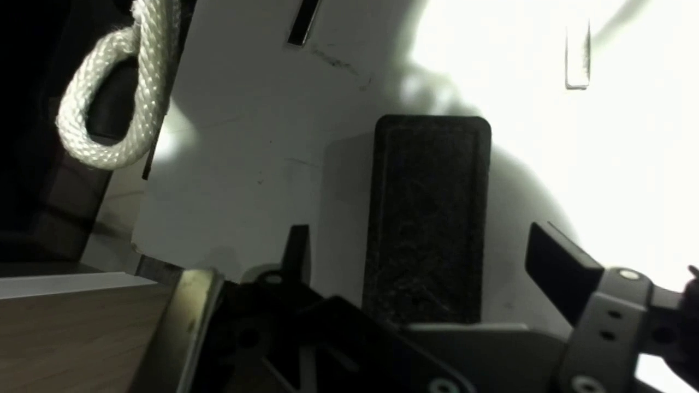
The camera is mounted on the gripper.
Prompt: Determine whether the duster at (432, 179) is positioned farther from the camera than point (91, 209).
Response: No.

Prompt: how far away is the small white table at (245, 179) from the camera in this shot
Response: 22.5 centimetres.

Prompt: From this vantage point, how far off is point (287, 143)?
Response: 22.4 centimetres.

